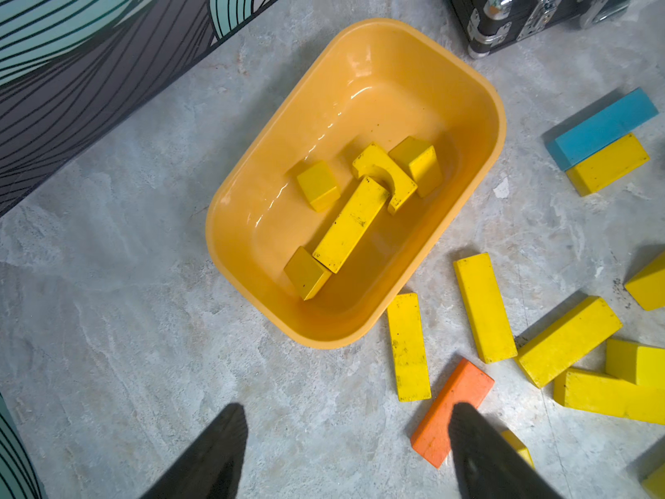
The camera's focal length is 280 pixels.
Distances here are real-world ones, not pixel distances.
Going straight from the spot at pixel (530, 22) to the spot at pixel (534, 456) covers 372 millimeters.
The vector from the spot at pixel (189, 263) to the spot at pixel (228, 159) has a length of 113 millimeters.
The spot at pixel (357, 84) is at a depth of 284 millimeters.
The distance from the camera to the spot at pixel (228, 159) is 311 millimeters.
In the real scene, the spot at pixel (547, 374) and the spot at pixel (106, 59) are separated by 513 millimeters, point to point.
